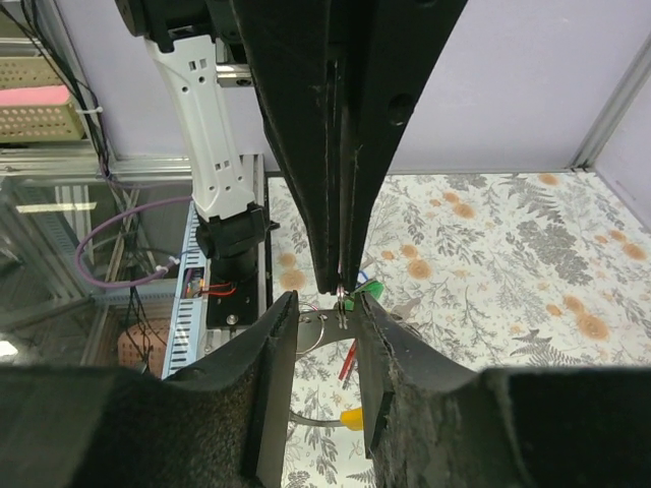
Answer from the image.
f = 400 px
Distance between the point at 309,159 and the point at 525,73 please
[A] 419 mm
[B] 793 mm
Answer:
B
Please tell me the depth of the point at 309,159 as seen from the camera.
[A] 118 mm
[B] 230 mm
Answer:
A
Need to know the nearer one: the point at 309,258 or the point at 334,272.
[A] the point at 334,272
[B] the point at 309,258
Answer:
A
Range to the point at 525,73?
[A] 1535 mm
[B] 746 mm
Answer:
B
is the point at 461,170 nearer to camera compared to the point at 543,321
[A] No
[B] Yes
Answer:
A
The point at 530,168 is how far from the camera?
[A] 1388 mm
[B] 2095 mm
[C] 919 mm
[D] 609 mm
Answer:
C
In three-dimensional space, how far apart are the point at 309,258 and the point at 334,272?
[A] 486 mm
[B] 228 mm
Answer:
A
